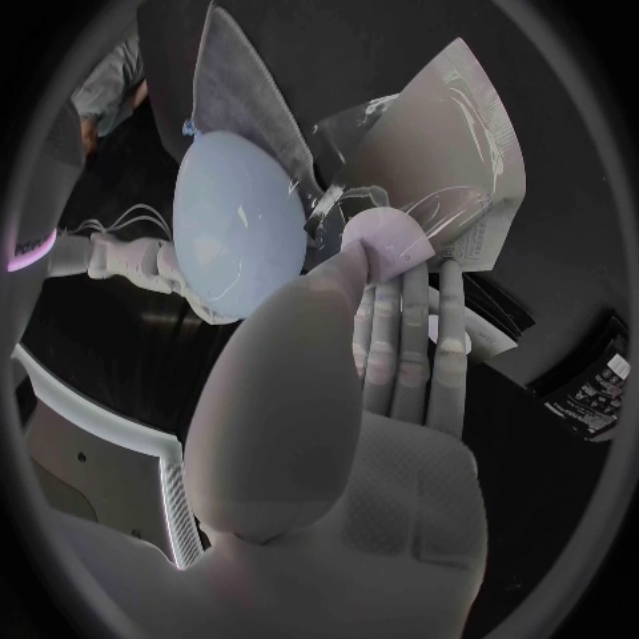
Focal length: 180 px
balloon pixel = (240, 225)
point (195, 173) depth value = 14 centimetres.
